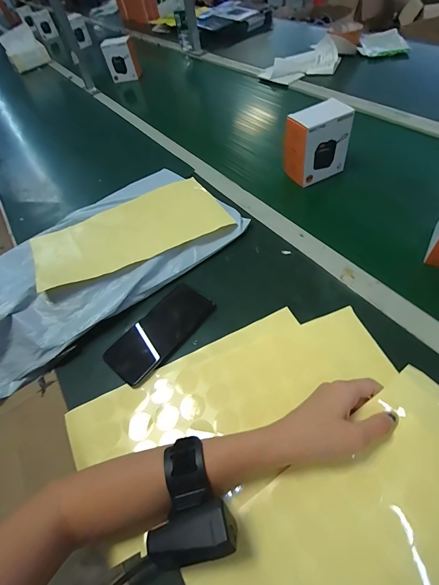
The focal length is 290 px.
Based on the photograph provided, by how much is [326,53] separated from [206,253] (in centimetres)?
86.2

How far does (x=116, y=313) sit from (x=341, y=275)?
336 millimetres

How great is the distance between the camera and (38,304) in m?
0.426

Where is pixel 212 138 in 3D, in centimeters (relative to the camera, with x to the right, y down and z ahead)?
(-3.7, -79.3, 152.1)

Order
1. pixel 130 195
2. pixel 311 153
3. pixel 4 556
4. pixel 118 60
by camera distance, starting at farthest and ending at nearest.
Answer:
pixel 118 60, pixel 130 195, pixel 311 153, pixel 4 556

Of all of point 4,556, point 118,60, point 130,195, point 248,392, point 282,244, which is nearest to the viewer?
point 4,556

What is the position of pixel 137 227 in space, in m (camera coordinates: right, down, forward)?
(-0.156, -0.122, 0.559)

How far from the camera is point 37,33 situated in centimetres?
176.7

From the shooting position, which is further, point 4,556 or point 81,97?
point 81,97

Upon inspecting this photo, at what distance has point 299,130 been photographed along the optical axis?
515mm

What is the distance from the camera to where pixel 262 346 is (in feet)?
1.241

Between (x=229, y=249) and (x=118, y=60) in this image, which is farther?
(x=118, y=60)

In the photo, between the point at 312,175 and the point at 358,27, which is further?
the point at 358,27

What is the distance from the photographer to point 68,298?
427mm

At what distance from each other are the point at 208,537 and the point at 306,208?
2.154ft

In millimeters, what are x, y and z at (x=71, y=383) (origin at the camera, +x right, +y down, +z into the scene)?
(-208, 130, 408)

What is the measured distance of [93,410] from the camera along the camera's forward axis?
1.171 ft

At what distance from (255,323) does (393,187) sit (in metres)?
0.603

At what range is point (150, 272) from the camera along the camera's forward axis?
451mm

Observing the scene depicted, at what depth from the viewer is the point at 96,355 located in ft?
1.354

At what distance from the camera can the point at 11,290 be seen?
433mm

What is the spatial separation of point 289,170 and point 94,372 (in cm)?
51.7

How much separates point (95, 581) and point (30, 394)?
75.5 centimetres
